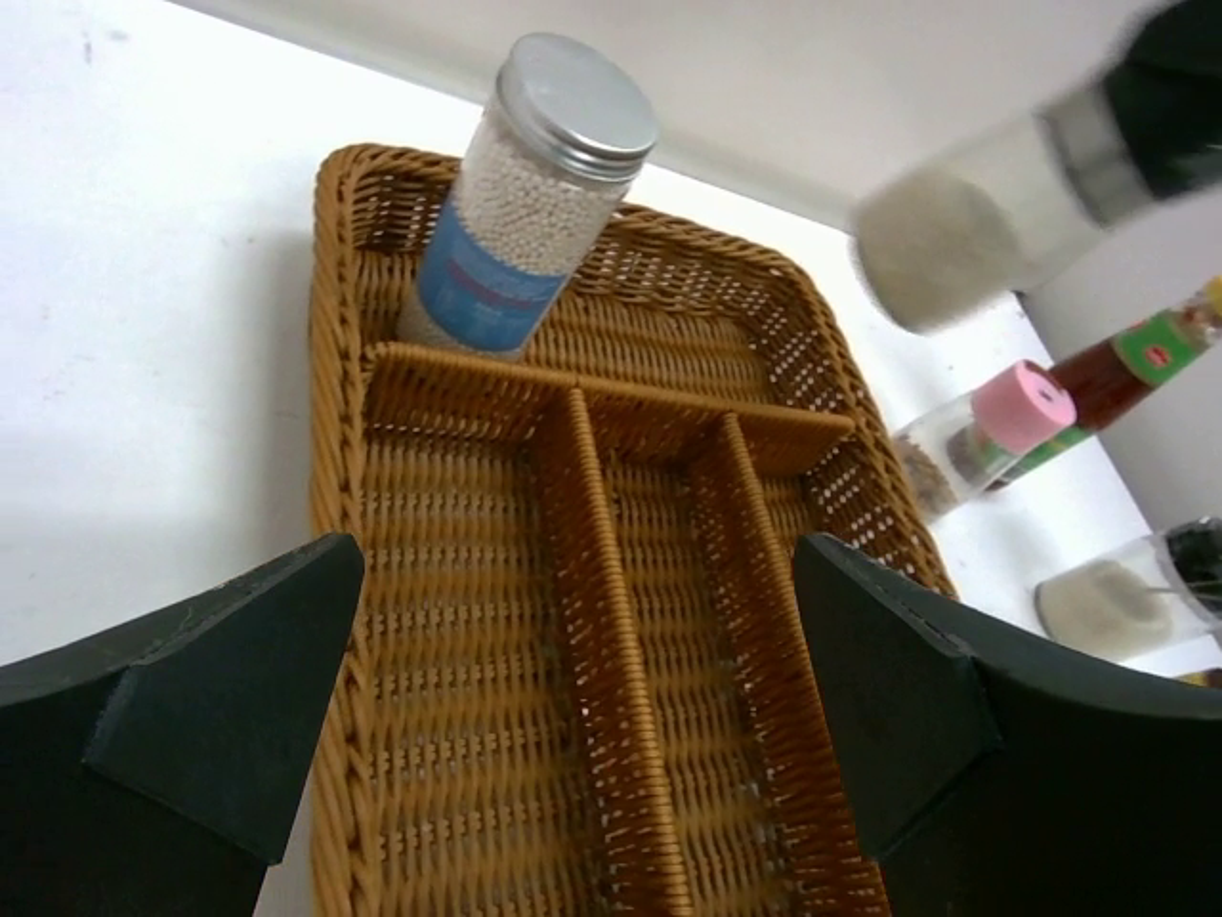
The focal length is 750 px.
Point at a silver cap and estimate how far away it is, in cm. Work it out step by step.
Pixel: (575, 106)
Opposite edges: (504, 64), (648, 151)
Span in pixels = √((648 − 504)² + (151 − 64)²) = 168 px
Real span ≈ 5.5 cm
Distance from the camera = focal length × real span ÷ span in pixels = 750 × 5.5 ÷ 168 = 24.6 cm
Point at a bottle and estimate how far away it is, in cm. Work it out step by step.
Pixel: (1114, 373)
Opposite edges: (1087, 348), (1124, 413)
Span in pixels = √((1124 − 1087)² + (413 − 348)²) = 75 px
Real span ≈ 4.7 cm
Distance from the camera = focal length × real span ÷ span in pixels = 750 × 4.7 ÷ 75 = 47.0 cm
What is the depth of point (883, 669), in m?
0.10
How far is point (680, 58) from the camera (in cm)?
53.1
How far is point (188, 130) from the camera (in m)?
0.37
